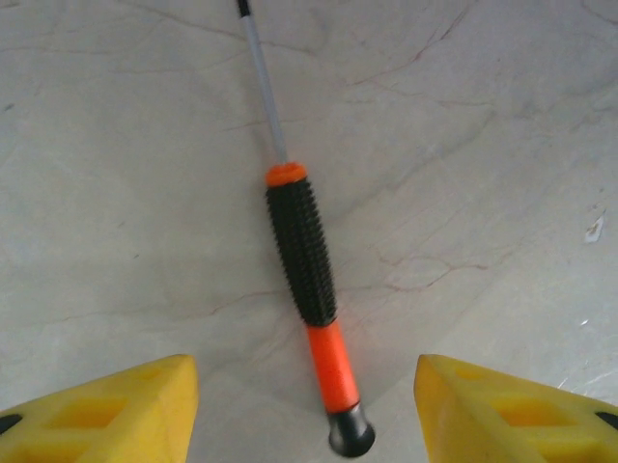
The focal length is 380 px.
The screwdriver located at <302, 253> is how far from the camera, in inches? 4.0 inches or so.
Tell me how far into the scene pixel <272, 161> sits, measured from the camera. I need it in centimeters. Depth: 10.3 centimeters.
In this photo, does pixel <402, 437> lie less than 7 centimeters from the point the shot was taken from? No
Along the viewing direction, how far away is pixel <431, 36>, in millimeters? 97 millimeters, roughly.
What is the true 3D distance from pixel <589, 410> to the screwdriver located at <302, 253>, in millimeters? They're about 67 millimeters apart.
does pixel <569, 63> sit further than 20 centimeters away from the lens No
